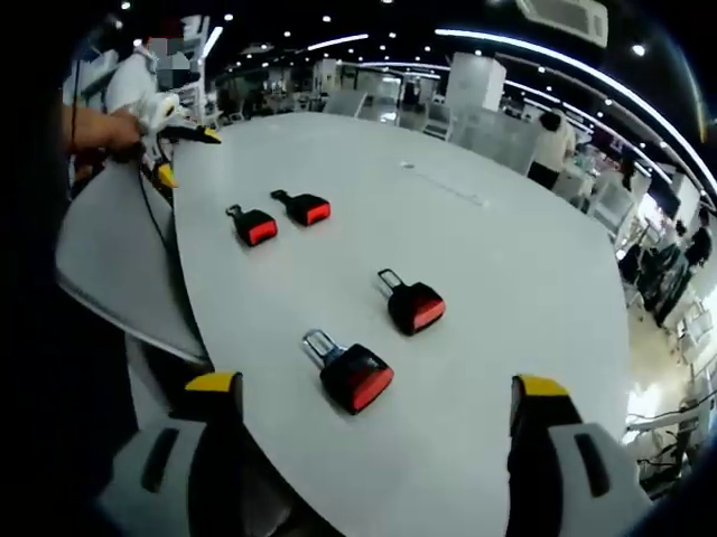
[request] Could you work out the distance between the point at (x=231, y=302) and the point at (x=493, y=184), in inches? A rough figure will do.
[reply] 29
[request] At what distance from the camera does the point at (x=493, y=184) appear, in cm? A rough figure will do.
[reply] 63
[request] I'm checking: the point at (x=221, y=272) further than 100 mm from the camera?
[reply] Yes.
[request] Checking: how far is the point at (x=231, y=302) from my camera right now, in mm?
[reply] 240
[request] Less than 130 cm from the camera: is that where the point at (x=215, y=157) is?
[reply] Yes.
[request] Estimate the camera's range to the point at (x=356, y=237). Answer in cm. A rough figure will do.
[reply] 34
